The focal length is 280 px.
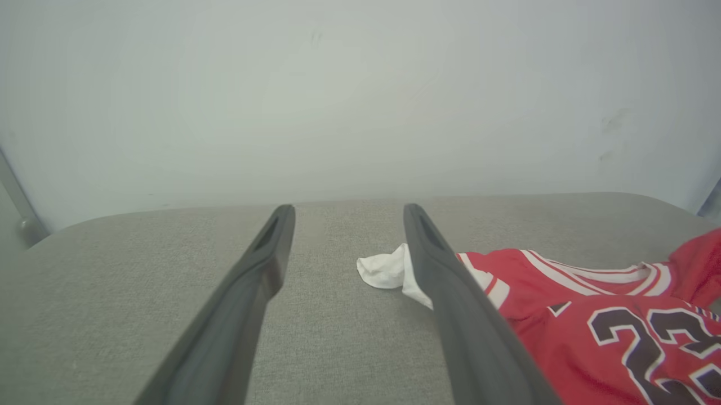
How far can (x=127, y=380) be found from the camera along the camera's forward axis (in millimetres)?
188

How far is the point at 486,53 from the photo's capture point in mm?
553

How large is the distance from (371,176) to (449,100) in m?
0.235

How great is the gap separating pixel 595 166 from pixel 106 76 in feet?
3.728

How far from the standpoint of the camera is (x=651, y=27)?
570mm

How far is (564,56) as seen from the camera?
0.576 m

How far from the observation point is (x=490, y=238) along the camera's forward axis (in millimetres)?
357

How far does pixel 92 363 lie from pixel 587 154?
0.976 m

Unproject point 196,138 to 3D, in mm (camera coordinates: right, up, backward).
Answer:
(-330, 112, -555)

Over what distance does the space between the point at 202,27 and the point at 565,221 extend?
2.229 feet

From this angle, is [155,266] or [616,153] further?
[616,153]

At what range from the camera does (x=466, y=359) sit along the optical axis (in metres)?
0.058

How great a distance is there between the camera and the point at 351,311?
0.248 metres

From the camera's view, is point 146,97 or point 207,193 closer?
point 146,97

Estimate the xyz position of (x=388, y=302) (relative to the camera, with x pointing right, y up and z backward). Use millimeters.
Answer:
(28, -103, -258)

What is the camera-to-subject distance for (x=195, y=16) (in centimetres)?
46.2

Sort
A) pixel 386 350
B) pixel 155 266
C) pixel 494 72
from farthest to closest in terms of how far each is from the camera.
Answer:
pixel 494 72, pixel 155 266, pixel 386 350

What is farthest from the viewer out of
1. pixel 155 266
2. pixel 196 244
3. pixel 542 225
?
pixel 542 225

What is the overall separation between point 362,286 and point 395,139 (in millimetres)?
405

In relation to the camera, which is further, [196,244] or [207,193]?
[207,193]

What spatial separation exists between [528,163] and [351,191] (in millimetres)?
452

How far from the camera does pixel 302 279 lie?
281 millimetres

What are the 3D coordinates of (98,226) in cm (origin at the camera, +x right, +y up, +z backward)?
(-37.3, -4.7, -38.0)
